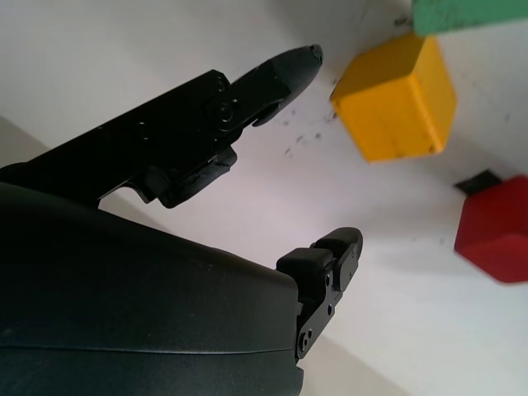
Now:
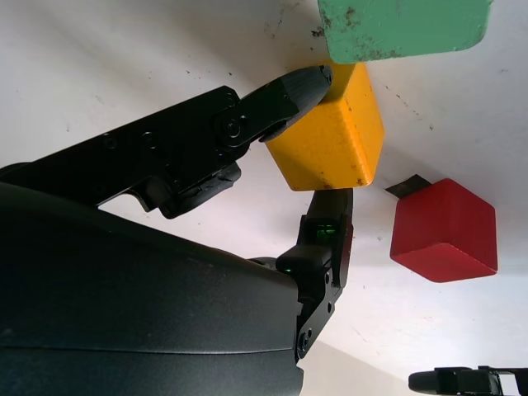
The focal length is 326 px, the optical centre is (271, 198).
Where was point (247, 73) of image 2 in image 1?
[328, 62]
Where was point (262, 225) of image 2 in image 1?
[321, 222]
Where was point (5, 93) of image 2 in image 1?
[115, 86]
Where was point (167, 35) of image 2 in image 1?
[261, 29]
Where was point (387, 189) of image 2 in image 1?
[455, 185]
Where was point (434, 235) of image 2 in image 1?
[504, 227]
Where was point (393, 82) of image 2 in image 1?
[470, 69]
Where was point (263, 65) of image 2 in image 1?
[343, 55]
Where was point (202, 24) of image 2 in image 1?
[293, 17]
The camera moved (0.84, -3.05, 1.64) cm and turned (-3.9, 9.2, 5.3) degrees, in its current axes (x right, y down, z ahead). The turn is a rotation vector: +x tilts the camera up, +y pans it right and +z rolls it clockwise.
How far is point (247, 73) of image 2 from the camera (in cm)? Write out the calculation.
Match in image 1: (328, 62)
Lens distortion: small
With the camera's turn undone = (328, 62) rotated by (3.9, -9.2, -5.3) degrees = (262, 35)
Shift in y = 35 - 73 = -38 px
Pixels from centre = 35 - 198 = -163 px
Depth = (focal length * move down - pixels from centre * move ahead) / shift = (326 * (-3.05) - (-163) * 1.64) / (-38) = (-994.3 - (-267.32)) / (-38) = -726.98 / (-38) = 19.1 cm
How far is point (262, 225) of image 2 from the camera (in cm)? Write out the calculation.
Match in image 1: (321, 222)
Lens distortion: small
With the camera's turn undone = (321, 222) rotated by (3.9, -9.2, -5.3) degrees = (269, 197)
Shift in y = 197 - 225 = -28 px
Pixels from centre = 197 - 198 = -1 px
Depth = (focal length * move down - pixels from centre * move ahead) / shift = (326 * (-3.05) - (-1) * 1.64) / (-28) = (-994.3 - (-1.64)) / (-28) = -992.66 / (-28) = 35.5 cm
